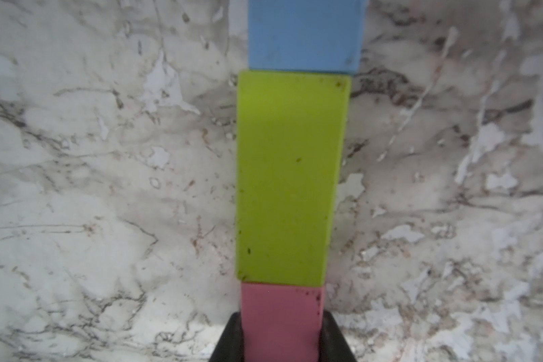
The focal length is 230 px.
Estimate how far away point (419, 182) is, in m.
0.08
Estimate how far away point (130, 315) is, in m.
0.10
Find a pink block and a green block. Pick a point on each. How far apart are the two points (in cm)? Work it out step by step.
Pink block: at (281, 313), depth ≈ 7.8 cm
Green block: at (292, 107), depth ≈ 6.0 cm
Offset in the image plane ≈ 6.0 cm
Depth offset = 7.8 − 6.0 = 1.8 cm
Distance = √(offset in the image plane² + depth offset²) = √(6.0² + 1.8²) = 6.3 cm
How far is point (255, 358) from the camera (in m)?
0.08
